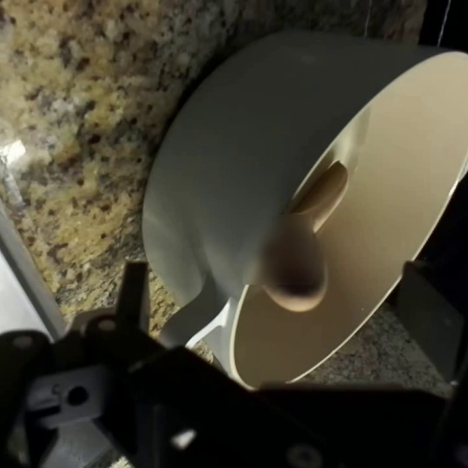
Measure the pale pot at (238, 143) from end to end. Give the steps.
Physical size ≈ 19.6 cm
Edges: (210, 349), (375, 41)
Apparent size = √((375 - 210)² + (349 - 41)²) = 349 px
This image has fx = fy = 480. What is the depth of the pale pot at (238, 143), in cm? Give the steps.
Distance from the camera = focal length · physical size / apparent size = 480 · 19.6 / 349 = 27.0 cm
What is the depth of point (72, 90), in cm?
24.1
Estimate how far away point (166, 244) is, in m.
0.293
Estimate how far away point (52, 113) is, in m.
0.241
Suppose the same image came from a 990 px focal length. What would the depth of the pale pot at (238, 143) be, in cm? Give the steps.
Distance from the camera = focal length · physical size / apparent size = 990 · 19.6 / 349 = 55.6 cm
